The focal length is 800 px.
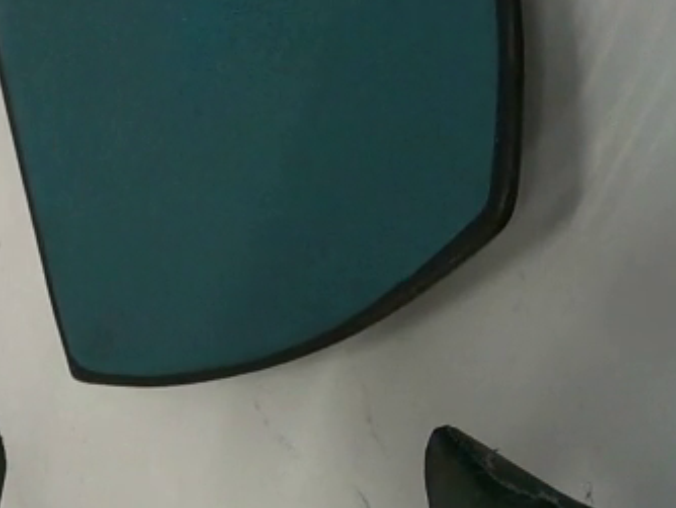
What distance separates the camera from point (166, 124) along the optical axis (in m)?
0.229

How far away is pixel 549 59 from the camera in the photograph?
0.172 meters

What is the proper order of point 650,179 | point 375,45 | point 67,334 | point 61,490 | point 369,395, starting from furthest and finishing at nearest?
point 61,490
point 67,334
point 369,395
point 375,45
point 650,179

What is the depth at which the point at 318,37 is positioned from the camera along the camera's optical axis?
0.630 ft

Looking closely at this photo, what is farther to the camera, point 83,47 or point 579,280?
point 83,47

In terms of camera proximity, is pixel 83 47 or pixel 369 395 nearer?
pixel 369 395

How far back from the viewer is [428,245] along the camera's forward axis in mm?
167

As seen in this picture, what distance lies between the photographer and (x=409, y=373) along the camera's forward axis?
0.643 ft

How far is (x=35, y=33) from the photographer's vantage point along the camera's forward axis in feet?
0.865

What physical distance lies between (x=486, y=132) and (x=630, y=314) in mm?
46

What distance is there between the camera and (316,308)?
190 mm

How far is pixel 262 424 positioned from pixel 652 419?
11.1 centimetres

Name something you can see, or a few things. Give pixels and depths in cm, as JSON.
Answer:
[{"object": "teal plate", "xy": [247, 104], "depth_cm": 20.9}, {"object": "desk", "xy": [652, 326], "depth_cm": 16.0}]

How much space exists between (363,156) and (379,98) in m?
0.013

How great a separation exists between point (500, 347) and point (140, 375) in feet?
0.362

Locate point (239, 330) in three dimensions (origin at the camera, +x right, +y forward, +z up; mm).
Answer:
(-26, 209, -20)

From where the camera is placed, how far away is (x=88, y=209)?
9.92 inches

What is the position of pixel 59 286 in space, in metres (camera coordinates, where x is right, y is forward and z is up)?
(-0.094, 0.260, -0.011)
